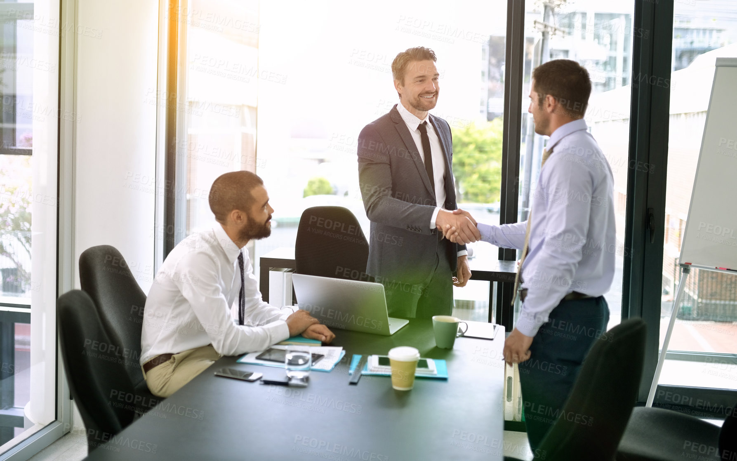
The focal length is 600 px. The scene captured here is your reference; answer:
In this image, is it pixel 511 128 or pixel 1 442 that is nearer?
pixel 1 442

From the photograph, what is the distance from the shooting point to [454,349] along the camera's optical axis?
6.07 ft

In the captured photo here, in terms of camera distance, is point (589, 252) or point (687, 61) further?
point (687, 61)

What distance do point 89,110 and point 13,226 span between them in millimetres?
682

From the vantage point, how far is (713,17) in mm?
3385

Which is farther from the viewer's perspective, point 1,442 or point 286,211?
point 286,211

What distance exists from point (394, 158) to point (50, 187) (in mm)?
1579

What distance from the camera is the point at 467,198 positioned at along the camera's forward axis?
3.73 m

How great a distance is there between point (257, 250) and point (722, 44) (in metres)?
3.03

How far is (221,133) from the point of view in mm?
3797

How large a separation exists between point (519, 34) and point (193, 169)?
2168mm

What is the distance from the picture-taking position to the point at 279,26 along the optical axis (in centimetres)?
380

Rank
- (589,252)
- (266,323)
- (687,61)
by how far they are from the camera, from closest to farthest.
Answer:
(589,252) → (266,323) → (687,61)

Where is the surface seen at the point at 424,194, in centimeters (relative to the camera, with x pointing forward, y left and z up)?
(265, -25, 16)

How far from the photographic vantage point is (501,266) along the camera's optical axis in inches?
133

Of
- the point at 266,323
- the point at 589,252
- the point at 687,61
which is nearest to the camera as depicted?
the point at 589,252

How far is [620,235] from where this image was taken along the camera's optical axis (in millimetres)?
3543

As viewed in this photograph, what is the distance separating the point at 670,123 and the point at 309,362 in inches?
109

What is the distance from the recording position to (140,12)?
10.5ft

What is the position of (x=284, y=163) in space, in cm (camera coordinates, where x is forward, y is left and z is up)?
(385, 54, 44)

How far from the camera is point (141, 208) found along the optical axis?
3.30 m

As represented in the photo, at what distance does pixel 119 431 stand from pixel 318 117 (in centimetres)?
269

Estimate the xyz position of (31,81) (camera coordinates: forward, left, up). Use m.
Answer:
(2.57, 1.45, 0.65)
